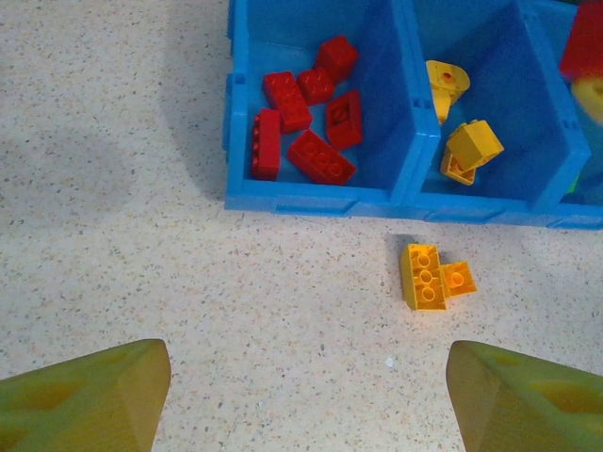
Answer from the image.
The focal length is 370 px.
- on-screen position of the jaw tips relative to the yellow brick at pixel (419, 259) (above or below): below
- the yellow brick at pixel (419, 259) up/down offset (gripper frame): 119 millimetres down
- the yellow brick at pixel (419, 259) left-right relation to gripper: right
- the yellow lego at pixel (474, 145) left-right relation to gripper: right
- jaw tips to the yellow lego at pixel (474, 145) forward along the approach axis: 302 millimetres
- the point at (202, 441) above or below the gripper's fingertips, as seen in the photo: below
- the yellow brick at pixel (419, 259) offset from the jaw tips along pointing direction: 238 millimetres
